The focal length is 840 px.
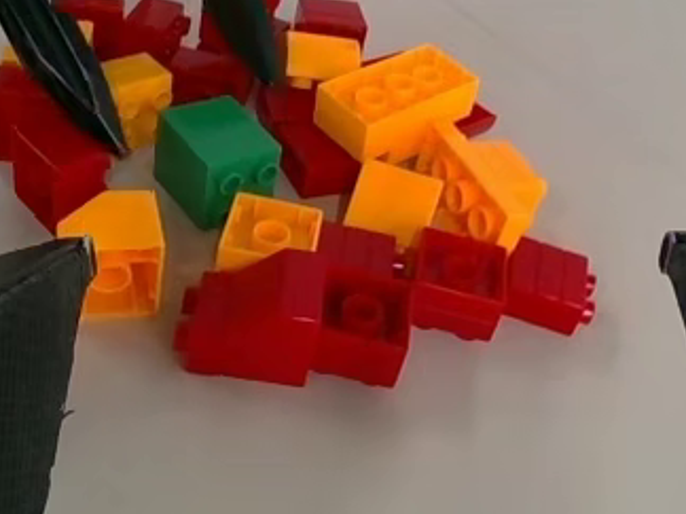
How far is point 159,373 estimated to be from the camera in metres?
0.25

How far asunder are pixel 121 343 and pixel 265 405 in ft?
0.16

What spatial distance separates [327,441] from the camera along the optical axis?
0.24 meters

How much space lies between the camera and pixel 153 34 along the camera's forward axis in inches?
13.47

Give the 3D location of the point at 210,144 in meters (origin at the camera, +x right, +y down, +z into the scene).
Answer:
(-0.047, -0.040, 0.293)

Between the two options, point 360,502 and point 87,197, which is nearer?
point 360,502

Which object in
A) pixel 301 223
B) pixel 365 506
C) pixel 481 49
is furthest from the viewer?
pixel 481 49

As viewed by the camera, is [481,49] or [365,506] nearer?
[365,506]

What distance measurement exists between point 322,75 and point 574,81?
174 millimetres

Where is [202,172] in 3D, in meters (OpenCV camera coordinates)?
(-0.049, -0.030, 0.287)

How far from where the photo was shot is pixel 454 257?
28.5 centimetres

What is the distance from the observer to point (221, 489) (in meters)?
0.23

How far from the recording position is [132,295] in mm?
259

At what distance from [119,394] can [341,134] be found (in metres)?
0.13

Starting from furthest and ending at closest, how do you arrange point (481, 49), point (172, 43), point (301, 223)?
point (481, 49) > point (172, 43) > point (301, 223)

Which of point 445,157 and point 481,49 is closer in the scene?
point 445,157

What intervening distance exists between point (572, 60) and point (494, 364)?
0.831 feet

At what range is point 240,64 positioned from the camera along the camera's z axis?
1.104ft

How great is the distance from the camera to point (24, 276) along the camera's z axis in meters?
0.08

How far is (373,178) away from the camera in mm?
301

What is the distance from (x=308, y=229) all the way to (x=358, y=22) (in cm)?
14.4

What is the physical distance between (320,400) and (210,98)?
0.474 feet

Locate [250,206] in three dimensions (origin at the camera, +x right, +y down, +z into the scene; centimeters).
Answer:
(-3.1, -1.8, 28.3)
